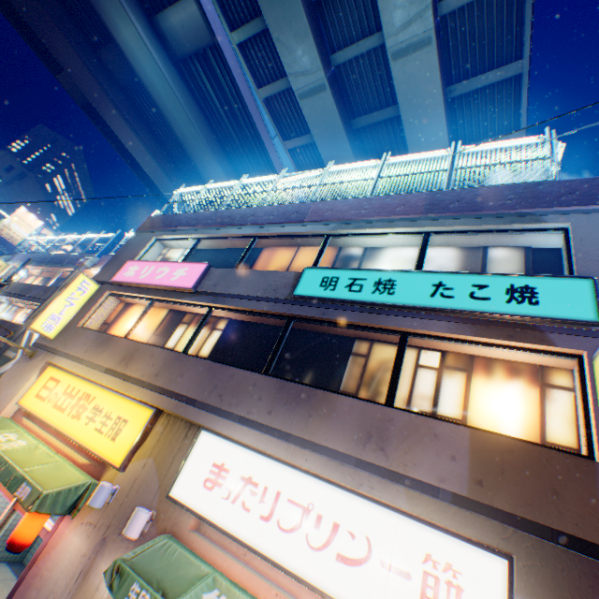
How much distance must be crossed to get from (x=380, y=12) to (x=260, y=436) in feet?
58.0

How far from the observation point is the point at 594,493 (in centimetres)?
372

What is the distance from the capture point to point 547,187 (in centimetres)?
689

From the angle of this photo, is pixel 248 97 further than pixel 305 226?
Yes

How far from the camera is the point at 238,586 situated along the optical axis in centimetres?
461

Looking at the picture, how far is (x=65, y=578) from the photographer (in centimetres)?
569

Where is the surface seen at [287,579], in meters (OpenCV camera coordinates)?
(-0.18, 4.40, 4.70)

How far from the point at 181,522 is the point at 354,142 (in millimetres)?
20618

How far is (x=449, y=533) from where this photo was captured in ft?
13.3

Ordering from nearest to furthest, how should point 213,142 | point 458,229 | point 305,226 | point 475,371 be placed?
1. point 475,371
2. point 458,229
3. point 305,226
4. point 213,142

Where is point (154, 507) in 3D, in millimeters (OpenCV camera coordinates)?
(-2855, 4112, 5914)

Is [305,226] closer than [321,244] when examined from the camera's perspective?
No

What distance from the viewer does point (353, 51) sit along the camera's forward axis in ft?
51.8

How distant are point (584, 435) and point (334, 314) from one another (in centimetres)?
446

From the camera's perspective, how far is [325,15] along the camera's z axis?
15234mm

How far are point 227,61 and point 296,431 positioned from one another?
939 inches

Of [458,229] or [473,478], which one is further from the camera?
[458,229]

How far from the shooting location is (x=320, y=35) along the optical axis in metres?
15.6

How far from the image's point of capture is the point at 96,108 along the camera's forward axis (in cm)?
2538

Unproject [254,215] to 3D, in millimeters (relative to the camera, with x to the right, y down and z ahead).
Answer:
(-1655, -3055, 10922)

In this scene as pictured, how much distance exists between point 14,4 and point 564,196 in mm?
34150

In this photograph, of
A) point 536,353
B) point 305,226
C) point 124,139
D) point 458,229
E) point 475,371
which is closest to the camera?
point 536,353

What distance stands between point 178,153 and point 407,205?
88.4 feet
